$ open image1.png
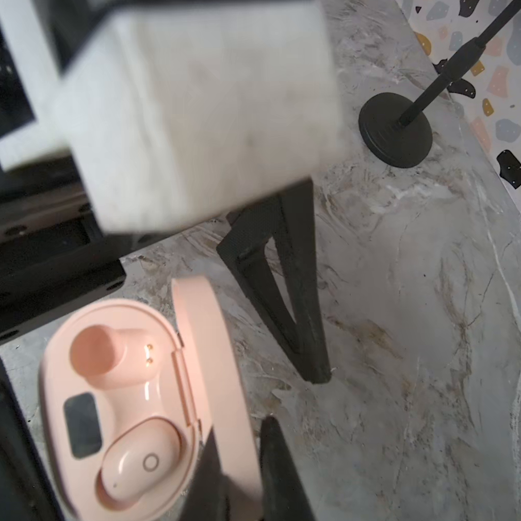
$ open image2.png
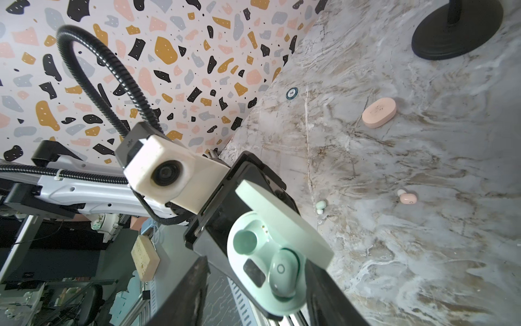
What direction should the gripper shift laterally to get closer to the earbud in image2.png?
Right
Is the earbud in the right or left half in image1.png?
Left
